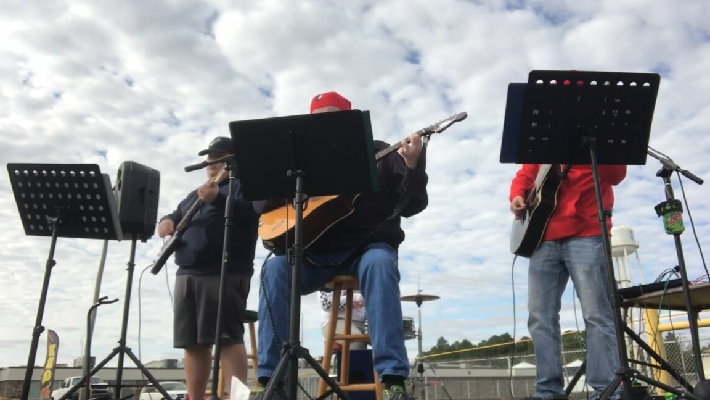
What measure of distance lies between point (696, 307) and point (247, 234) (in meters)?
3.03

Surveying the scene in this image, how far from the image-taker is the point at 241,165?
8.37 feet

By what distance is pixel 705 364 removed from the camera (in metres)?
5.23

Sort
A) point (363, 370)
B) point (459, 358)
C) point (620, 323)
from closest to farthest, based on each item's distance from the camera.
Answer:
point (620, 323) → point (363, 370) → point (459, 358)

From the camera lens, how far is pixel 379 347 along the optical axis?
263 centimetres

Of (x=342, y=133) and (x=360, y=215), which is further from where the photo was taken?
(x=360, y=215)

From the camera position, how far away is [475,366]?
1253 cm

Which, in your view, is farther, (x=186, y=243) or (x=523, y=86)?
(x=186, y=243)

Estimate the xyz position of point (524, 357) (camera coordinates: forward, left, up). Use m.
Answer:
(9.18, -2.76, -2.55)

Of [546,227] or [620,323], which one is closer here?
[620,323]

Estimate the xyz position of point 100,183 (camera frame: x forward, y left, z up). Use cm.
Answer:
(303, 134, 9)

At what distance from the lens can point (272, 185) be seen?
2.58 m

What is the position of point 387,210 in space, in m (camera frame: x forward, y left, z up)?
(3.15, -0.18, -0.06)

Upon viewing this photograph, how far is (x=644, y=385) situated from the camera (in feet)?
11.8

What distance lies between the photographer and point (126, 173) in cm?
379

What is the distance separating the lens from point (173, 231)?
3.73m

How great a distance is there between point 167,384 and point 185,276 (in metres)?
12.1

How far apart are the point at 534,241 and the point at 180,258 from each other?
84.0 inches

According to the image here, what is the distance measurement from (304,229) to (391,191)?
545 millimetres

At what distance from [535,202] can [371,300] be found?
1.12 m

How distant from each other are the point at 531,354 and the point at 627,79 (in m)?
7.25

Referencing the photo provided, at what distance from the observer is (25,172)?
10.0 feet

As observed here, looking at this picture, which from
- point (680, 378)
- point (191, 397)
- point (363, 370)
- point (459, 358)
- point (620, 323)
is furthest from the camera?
point (459, 358)
